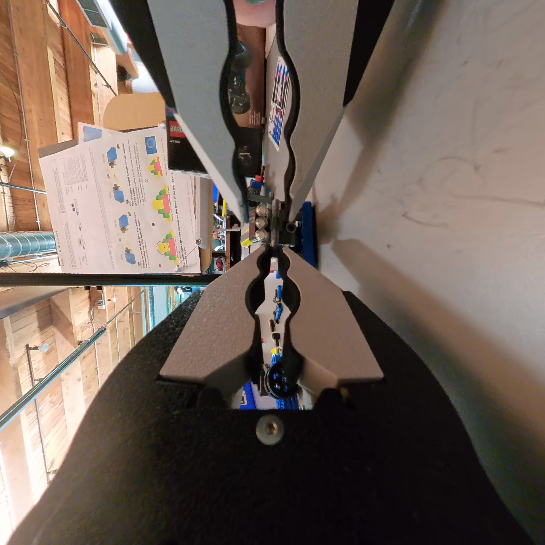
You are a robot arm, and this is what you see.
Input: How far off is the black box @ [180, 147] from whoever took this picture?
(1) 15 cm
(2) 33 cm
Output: (2)
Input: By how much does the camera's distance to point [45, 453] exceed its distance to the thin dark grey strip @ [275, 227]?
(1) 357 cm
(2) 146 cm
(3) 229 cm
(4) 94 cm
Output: (1)
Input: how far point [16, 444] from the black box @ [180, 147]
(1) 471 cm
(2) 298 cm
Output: (1)
